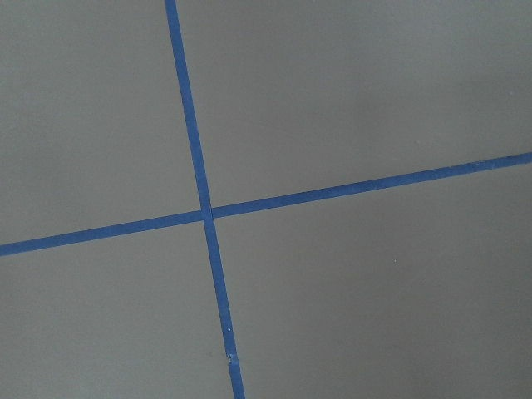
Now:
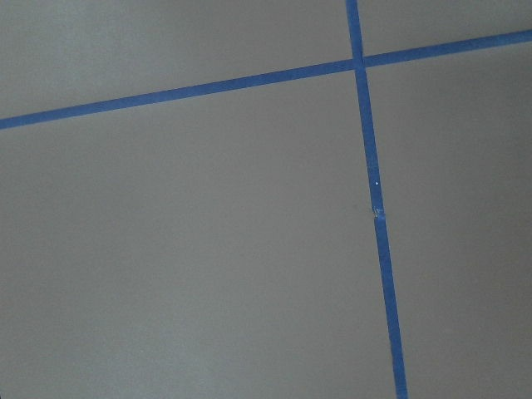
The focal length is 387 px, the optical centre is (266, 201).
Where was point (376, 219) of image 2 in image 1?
[230, 364]
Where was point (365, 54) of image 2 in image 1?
[212, 206]
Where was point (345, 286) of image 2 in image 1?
out of view
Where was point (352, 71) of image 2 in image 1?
[201, 222]
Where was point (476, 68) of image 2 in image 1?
[314, 218]
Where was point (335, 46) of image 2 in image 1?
[183, 198]
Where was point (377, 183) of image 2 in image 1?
[230, 329]
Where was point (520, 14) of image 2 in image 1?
[350, 169]
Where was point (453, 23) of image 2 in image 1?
[291, 177]
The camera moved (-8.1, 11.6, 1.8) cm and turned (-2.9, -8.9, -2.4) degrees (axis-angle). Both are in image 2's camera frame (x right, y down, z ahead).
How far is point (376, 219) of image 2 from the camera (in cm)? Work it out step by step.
Same point in image 1: (230, 364)
Lens distortion: small
Corrected for the turn = (230, 364) rotated by (2.9, 8.9, 2.4) degrees = (284, 340)
Parallax in y = 340 - 219 = 121 px
Pixels from centre = 340 - 201 = 139 px
Depth = (focal length * move down - pixels from centre * move ahead) / parallax = (387 * 11.6 - 139 * 1.8) / 121 = (4489.2 - 250.2) / 121 = 4239 / 121 = 35.0 cm
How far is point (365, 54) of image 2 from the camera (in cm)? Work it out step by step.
Same point in image 1: (212, 206)
Lens distortion: small
Corrected for the turn = (212, 206) rotated by (2.9, 8.9, 2.4) degrees = (273, 185)
Parallax in y = 185 - 54 = 131 px
Pixels from centre = 185 - 201 = -16 px
Depth = (focal length * move down - pixels from centre * move ahead) / parallax = (387 * 11.6 - (-16) * 1.8) / 131 = (4489.2 - (-28.8)) / 131 = 4518 / 131 = 34.5 cm
